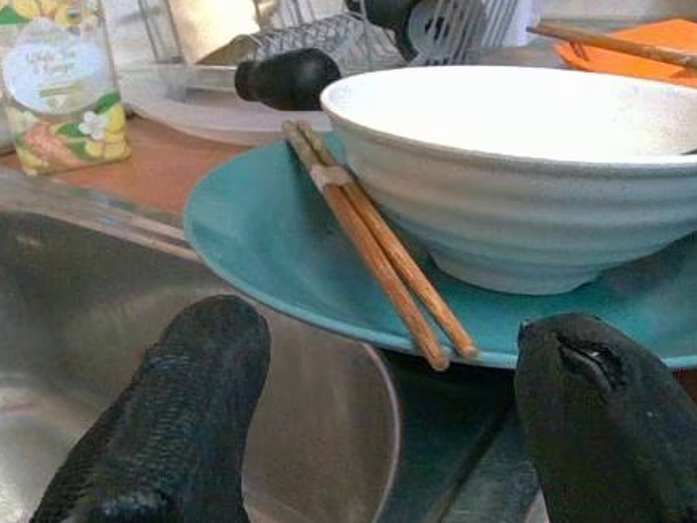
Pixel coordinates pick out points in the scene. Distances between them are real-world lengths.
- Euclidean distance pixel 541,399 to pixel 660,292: 17.4 cm
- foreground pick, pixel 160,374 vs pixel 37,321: pixel 160,374
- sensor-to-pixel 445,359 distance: 15.2 cm
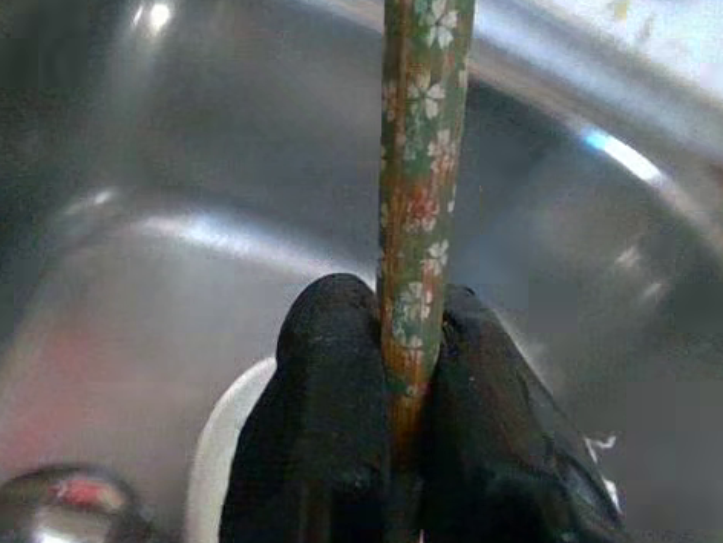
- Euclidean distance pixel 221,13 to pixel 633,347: 27.9 cm
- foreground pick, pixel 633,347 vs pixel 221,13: pixel 221,13
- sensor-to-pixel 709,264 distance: 32.7 cm
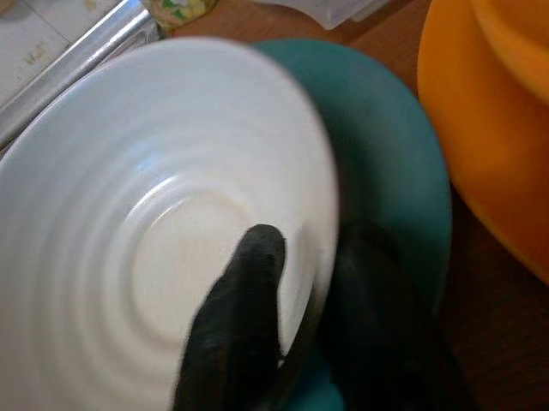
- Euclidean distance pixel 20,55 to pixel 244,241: 53.2 cm
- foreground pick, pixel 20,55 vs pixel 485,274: pixel 485,274
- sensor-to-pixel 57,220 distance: 15.8 cm
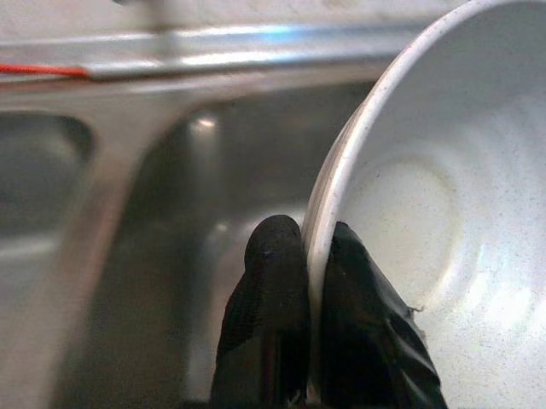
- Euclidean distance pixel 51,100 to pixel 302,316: 32.9 cm
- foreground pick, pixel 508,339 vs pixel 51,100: pixel 508,339
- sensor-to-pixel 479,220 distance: 15.2 cm
